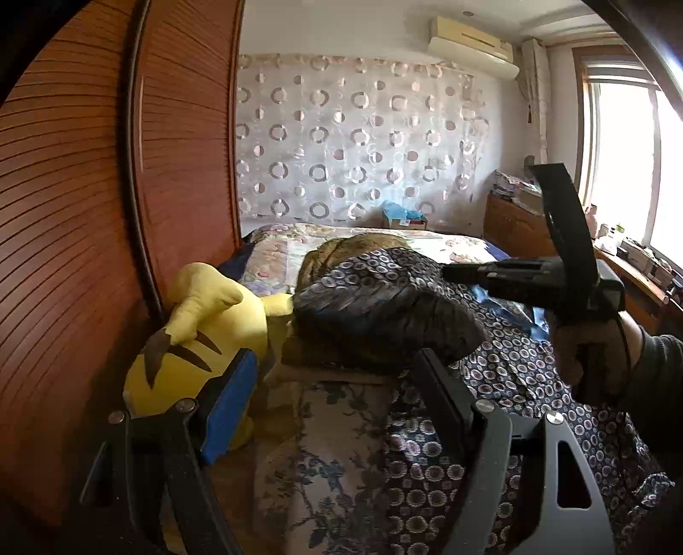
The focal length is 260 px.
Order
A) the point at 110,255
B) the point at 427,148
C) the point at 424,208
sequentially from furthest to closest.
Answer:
the point at 424,208 > the point at 427,148 > the point at 110,255

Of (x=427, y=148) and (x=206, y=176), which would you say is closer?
(x=206, y=176)

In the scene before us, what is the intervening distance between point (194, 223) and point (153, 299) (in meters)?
0.309

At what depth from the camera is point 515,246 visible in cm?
165.5

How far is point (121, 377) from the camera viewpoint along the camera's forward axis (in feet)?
1.331

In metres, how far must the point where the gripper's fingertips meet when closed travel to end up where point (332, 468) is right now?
0.096

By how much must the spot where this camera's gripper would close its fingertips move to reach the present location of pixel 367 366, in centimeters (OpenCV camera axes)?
(3.0, 3.6, 10.1)

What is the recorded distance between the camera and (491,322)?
322mm

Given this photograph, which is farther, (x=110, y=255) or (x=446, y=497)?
(x=110, y=255)

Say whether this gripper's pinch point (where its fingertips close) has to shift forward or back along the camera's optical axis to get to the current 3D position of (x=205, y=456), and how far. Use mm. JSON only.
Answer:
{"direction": "back", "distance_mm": 74}

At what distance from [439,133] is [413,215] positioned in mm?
720

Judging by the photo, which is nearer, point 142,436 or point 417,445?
point 142,436

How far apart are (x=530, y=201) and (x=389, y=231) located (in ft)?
3.806

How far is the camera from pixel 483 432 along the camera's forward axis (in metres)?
0.059

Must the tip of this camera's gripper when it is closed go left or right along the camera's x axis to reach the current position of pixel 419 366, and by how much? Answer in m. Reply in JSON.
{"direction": "right", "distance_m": 0.037}

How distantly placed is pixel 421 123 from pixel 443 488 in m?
2.145

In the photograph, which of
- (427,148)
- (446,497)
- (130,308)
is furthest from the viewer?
(427,148)

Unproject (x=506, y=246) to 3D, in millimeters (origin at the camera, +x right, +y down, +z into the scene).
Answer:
(1360, -324, 1760)

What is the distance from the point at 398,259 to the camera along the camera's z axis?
33.8 centimetres

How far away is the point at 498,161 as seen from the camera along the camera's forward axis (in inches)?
70.17

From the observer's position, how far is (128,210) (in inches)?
17.29

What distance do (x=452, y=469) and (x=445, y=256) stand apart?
3.855ft

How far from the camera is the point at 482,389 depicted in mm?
219

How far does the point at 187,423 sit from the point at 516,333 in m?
0.378

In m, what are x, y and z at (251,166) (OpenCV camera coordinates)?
(-0.629, -0.913, 1.788)

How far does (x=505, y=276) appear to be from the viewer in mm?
194

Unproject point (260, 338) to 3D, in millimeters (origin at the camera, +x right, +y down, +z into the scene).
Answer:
(-139, 97, 481)
